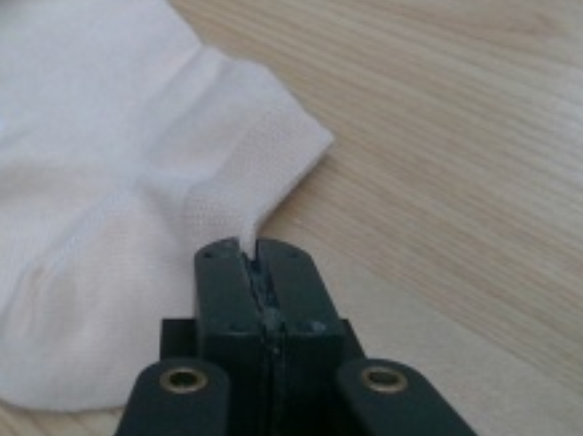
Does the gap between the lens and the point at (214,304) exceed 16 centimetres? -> no
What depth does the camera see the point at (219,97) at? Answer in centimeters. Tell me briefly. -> Close to 14.1 centimetres.
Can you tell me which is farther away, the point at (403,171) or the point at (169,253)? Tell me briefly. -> It's the point at (403,171).
